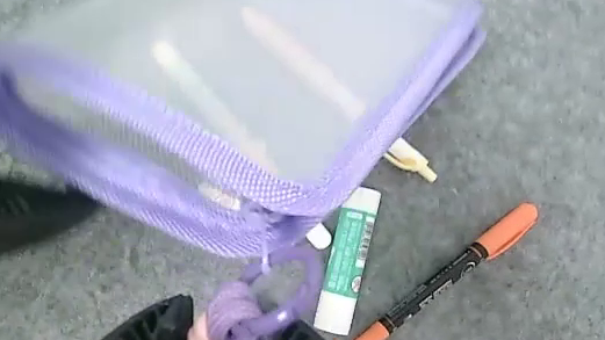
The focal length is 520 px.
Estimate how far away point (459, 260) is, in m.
0.306
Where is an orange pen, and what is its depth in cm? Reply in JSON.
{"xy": [444, 282], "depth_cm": 30.4}
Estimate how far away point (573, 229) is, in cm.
31.9
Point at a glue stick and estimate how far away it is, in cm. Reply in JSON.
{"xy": [347, 259], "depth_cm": 29.6}
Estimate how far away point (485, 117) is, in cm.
31.6
